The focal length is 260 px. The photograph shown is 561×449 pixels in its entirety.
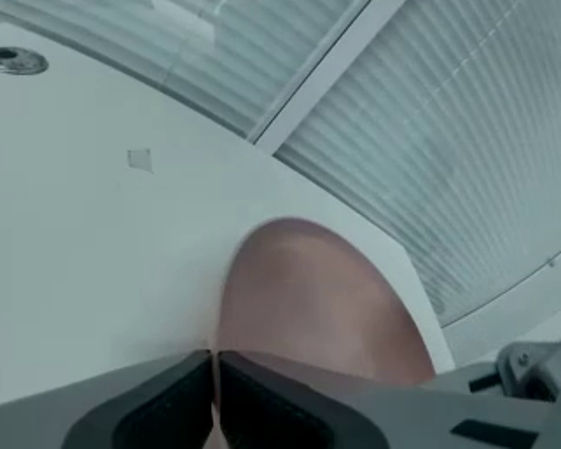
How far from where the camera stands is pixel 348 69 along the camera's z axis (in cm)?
33.4

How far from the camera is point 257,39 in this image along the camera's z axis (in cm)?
29.2

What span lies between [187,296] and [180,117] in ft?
0.712

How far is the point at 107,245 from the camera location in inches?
5.12

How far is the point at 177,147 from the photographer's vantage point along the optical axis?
0.236m

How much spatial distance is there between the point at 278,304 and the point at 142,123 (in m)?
0.206

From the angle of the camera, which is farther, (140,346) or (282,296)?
(282,296)

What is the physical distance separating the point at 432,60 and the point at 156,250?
431mm

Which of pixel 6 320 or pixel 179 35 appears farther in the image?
pixel 179 35

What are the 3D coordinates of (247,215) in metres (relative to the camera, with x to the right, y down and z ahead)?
(-0.030, -0.008, 0.245)

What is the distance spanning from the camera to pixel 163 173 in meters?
0.200

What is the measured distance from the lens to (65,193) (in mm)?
127

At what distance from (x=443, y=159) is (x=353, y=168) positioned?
0.172 meters

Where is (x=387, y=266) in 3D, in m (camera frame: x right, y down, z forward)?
(0.171, 0.065, 0.424)

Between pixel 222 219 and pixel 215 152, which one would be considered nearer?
pixel 222 219

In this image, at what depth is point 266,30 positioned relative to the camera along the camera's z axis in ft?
0.939

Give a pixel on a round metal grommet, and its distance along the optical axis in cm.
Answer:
(16,60), 14.5 cm

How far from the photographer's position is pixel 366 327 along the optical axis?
0.222m
